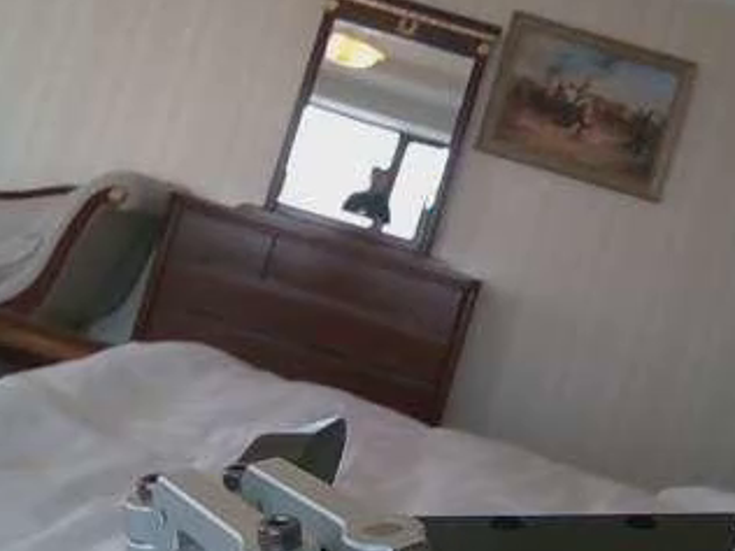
Operator: How far from the camera would you say the spot at (17, 24) is?
A) 3.89 m B) 2.29 m C) 6.61 m
Robot: A
Operator: depth of the spot at (391, 382)
A) 3.28 m B) 5.22 m
Robot: A
Operator: Please report the distance between the lens and the spot at (208, 310).
A) 14.89 m B) 1.59 m C) 3.36 m D) 7.07 m
Robot: C
Operator: Could you check if the spot at (384, 273) is closer to the camera than 2 m?
A) No B) Yes
Robot: A
Operator: Can you tell if the spot at (394, 496) is more than 1.6 m away from the camera?
A) Yes B) No
Robot: B
Operator: Need depth of the spot at (131, 163) from the camera.
A) 3.85 m B) 5.52 m C) 7.91 m
Robot: A
Operator: How far is the spot at (131, 163) located from the spot at (391, 382)?
A) 0.47 m B) 0.27 m C) 0.82 m D) 1.44 m
Robot: D
Operator: Range to the spot at (657, 219)?
A) 0.77 m B) 3.62 m C) 0.36 m D) 1.67 m
Robot: B
